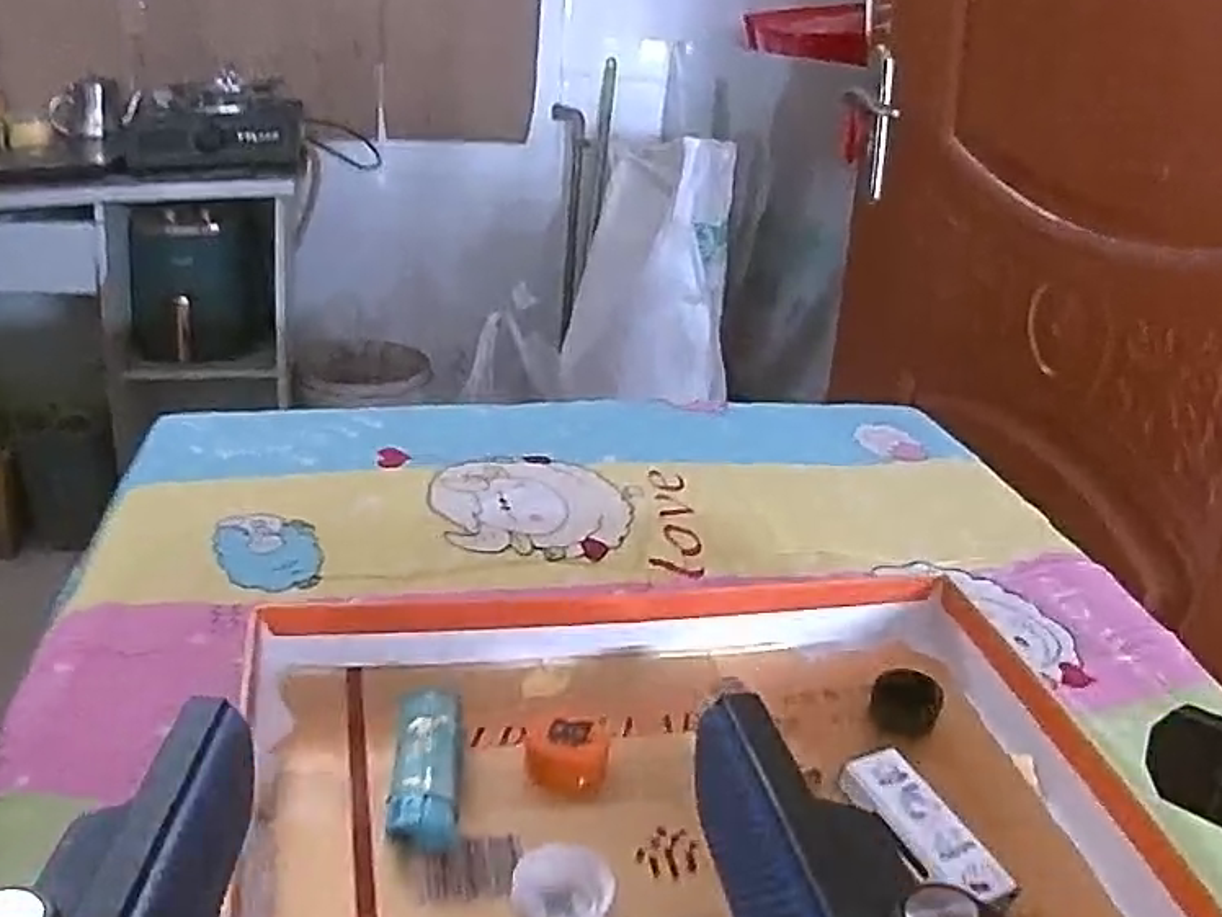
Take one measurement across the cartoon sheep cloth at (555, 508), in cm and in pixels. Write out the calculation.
True span: about 10.8 cm
Endpoints: (428, 498), (631, 514)
Apparent span = sqrt((631 - 428)^2 + (514 - 498)^2) = 204 px
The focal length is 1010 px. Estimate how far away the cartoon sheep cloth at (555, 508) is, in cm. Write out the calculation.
Distance = focal length * true span / apparent span = 1010 * 10.8 / 204 = 53.5 cm
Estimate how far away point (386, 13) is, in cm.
202.8
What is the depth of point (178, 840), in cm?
8.8
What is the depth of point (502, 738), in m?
0.357
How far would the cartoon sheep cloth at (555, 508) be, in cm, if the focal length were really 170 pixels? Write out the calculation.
Distance = focal length * true span / apparent span = 170 * 10.8 / 204 = 9.0 cm
